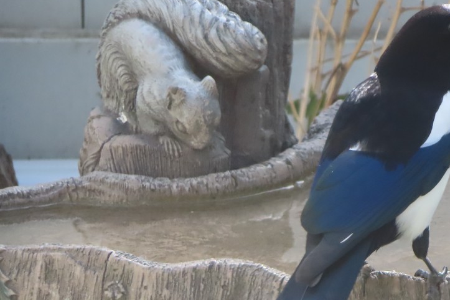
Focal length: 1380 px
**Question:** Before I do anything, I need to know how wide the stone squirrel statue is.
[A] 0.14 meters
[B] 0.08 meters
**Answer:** [A] 0.14 meters

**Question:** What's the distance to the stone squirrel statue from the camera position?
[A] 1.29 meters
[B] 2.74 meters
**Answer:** [A] 1.29 meters

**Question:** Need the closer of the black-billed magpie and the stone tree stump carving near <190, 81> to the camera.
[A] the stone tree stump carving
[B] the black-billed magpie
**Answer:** [B] the black-billed magpie

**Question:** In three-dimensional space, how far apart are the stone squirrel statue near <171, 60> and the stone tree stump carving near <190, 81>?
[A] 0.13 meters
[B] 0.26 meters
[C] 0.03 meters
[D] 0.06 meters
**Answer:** [C] 0.03 meters

